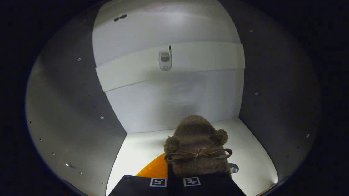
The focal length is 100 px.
**What's the distance to the white shoe cabinet at (173, 109) from the camera position? A rough figure will do. Reply in plain English.**
Depth: 9 inches.

**I want to know how far the flip phone at (165, 59) is from the camera. A rough figure will do. Reply in plain English.**
Approximately 7 inches.

**What is the true 3D distance from the white horizontal rail at (204, 59) to the surface at (239, 76)? A rough figure will do. Reply in plain English.**
They're about 4 inches apart.

**Say the depth of the white horizontal rail at (204, 59). A rough figure will do. Reply in plain English.**
Approximately 7 inches.

**Find the distance between the surface at (100, 150) and the flip phone at (165, 59). A rough figure will do. Reply in plain English.**
Somewhere around 10 inches.

**Estimate, in the real 3D scene, the distance from the surface at (119, 42) to the white shoe cabinet at (173, 109). A rough figure will do. Reply in plain English.**
Around 8 inches, point to point.

